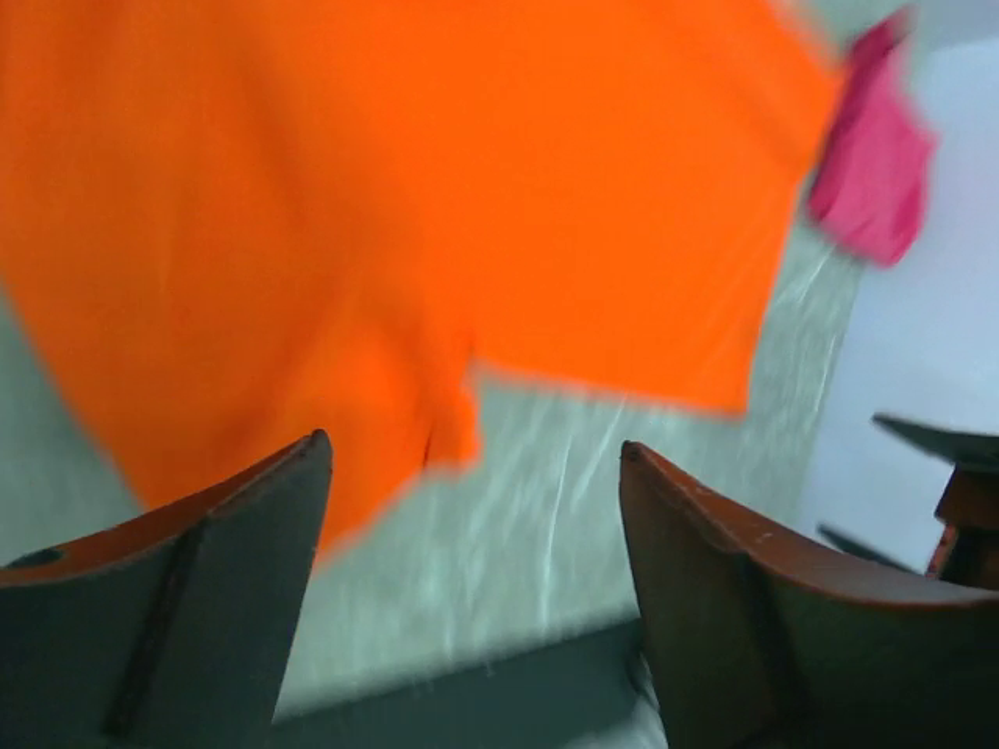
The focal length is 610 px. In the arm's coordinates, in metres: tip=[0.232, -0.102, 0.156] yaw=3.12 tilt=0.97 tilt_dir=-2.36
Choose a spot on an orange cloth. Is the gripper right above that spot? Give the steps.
Orange cloth: pixel (275, 209)
Going straight down, the gripper lands at: (239, 359)
Gap right in the image ~ 0.018 m
Gap up in the image ~ 0.059 m
Image right, in the arm's axes = (cos(yaw), sin(yaw)) = (cos(3.12), sin(3.12)) = (-1.000, 0.022)
Image up, in the arm's axes = (-sin(yaw), cos(yaw)) = (-0.022, -1.000)
Move = gap right * image right + gap up * image up = 0.018 * (-1.000, 0.022) + 0.059 * (-0.022, -1.000) = (-0.019, -0.059) m
Target = tip + move = (0.232, -0.102) + (-0.019, -0.059) = (0.213, -0.161) m
Distance to move = sqrt((-0.019)**2 + (-0.059)**2) = 0.062 m
Lined up (within 0.02 m)? 0.062 >= 0.02, so no
